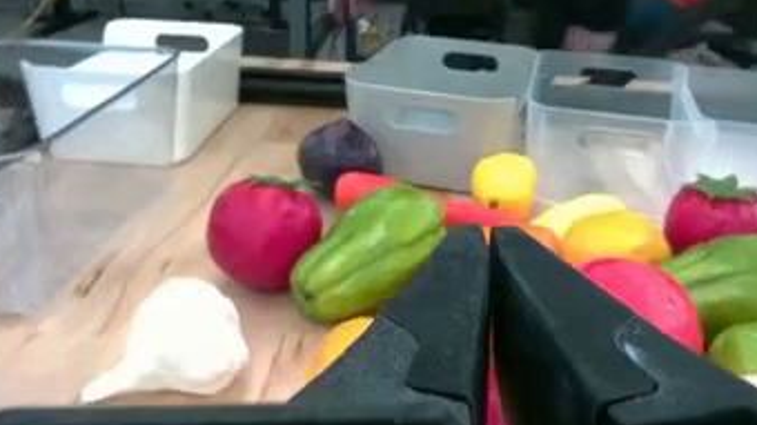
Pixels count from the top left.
1. What's the remaining forward stroke to the orange fruit at [617, 232]?
roughly 284 mm
2. Check: the orange fruit at [617, 232] lies to the left of the end effector? Answer yes or no.
no
3. Before grasping the red fruit at [266, 219], should you move the gripper right? Answer yes or no.
no
